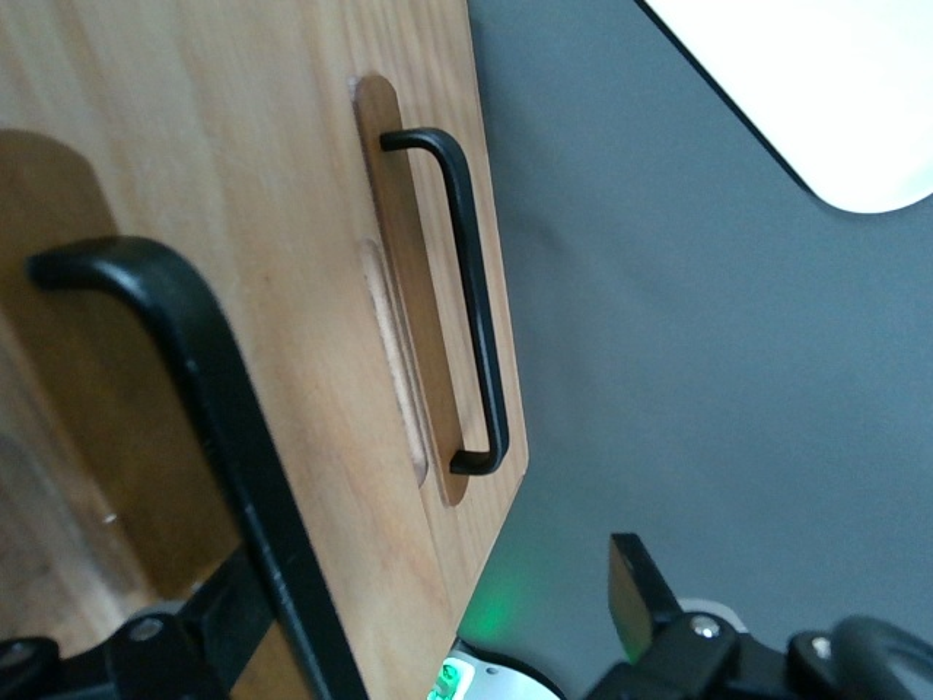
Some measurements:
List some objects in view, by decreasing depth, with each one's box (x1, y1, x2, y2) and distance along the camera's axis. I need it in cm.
- white device: [643, 0, 933, 213]; 26.6 cm
- wooden cabinet: [0, 0, 528, 699]; 15.0 cm

